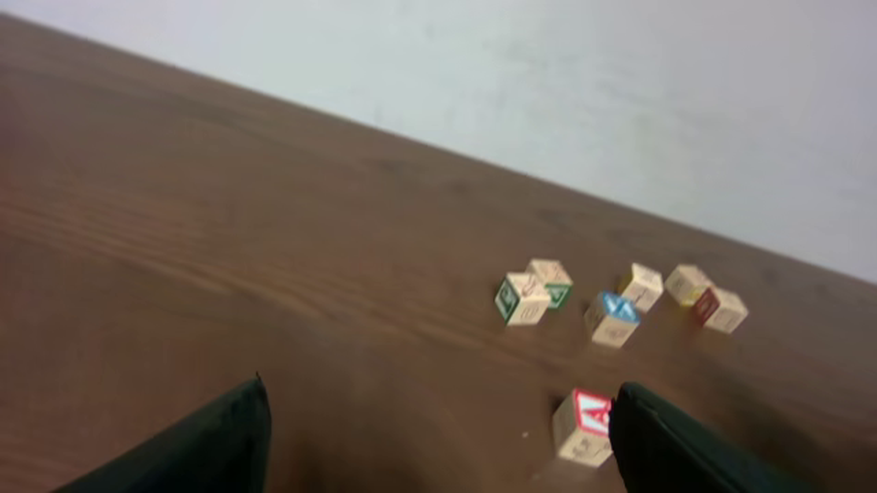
Should someone behind the camera, looking the same way, grab the block at pixel (580, 422) with their right or left hand if they want to reach across their body? Format: JSON

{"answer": "left"}

With pixel x increasing to the right, is the image centre's x minus the block at pixel (580, 422)'s x-coordinate positive or negative? Format: JSON

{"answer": "negative"}

If fog creeps into the image from the bottom edge, which of the block at pixel (580, 422) or the cube at pixel (546, 269) is swallowed first? Format: JSON

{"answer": "the block"}

